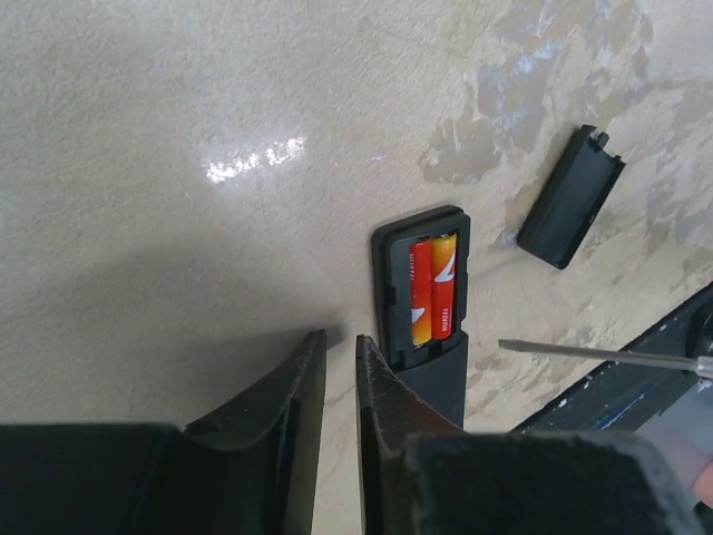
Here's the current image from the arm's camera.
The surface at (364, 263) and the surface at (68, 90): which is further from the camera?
surface at (364, 263)
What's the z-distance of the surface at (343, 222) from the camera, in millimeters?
137
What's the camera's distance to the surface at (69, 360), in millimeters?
109
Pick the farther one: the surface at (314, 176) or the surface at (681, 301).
surface at (681, 301)
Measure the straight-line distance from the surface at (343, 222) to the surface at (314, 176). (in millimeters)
18
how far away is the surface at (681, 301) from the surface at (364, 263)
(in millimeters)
308
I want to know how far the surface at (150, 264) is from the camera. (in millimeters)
111
